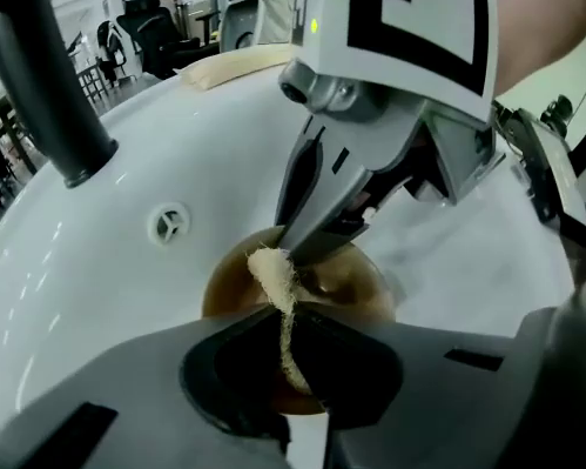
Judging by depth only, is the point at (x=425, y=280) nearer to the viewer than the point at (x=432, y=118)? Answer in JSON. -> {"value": false}
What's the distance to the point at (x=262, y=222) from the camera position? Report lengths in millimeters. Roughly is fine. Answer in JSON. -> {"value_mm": 166}
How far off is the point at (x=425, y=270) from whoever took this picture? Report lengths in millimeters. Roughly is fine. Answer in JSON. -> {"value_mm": 173}
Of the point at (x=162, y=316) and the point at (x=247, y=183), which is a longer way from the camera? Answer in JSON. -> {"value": "point at (x=247, y=183)"}
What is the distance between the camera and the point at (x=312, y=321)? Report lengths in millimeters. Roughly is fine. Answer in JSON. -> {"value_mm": 66}
